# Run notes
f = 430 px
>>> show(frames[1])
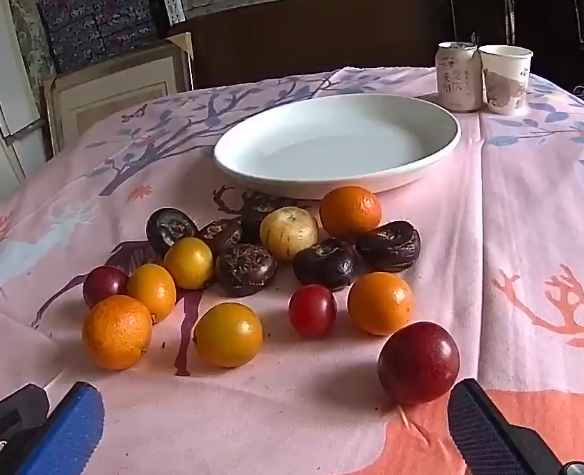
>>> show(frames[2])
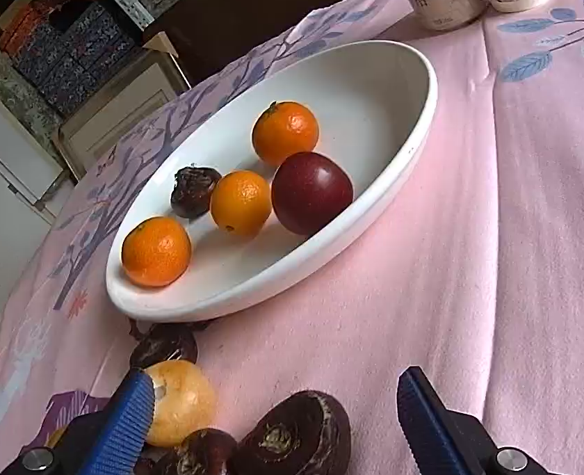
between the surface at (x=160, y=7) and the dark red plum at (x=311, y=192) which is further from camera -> the surface at (x=160, y=7)
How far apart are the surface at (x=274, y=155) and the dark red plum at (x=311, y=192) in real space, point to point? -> 8.9 centimeters
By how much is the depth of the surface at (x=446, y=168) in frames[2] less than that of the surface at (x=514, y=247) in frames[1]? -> 7.4 centimeters
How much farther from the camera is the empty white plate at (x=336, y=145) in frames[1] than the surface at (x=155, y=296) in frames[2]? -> 21.5 centimeters
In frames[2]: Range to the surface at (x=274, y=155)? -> 27.8 centimeters
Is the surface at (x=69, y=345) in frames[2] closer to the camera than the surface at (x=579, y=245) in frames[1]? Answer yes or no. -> no
